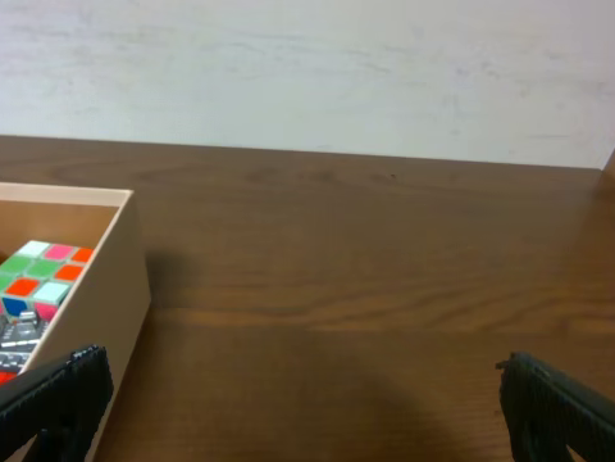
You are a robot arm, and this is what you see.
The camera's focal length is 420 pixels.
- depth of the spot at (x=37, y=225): 277 mm
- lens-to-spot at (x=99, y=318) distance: 223 mm
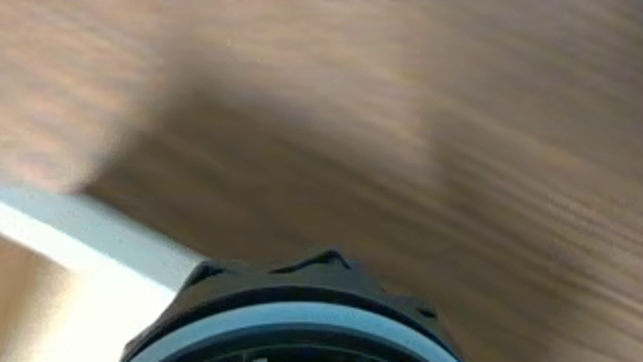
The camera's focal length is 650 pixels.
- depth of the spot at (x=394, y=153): 258 mm
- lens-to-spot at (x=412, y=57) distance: 260 mm
